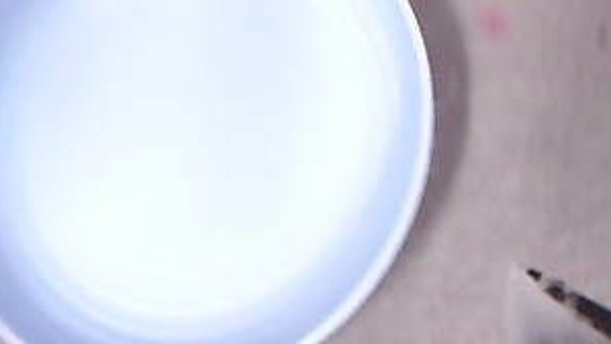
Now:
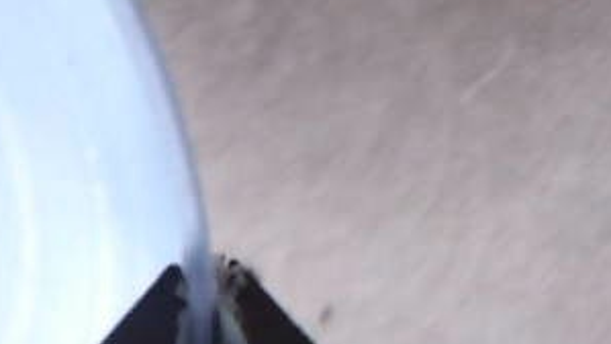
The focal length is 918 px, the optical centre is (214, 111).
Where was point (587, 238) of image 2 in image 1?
[539, 240]
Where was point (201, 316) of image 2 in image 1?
on the gripper
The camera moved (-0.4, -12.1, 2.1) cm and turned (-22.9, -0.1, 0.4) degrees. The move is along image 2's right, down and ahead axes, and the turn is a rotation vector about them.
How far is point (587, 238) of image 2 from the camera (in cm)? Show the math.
Same point in image 1: (539, 240)
Lens distortion: small
With the camera's turn undone = (539, 240) rotated by (22.9, 0.1, -0.4) degrees = (549, -136)
Disparity in y = -136 - 238 = -374 px
Pixels from centre = -136 - 111 = -247 px
Depth = (focal length · move down - pixels from centre · move ahead) / disparity = (918 · (-12.1) - (-247) · 2.1) / (-374) = (-11107.8 - (-518.7)) / (-374) = -10589.1 / (-374) = 28.3 cm
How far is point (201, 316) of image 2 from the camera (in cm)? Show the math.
Same point in image 1: it moves with the camera, so can't triangulate
Depth ≈ 11.6 cm
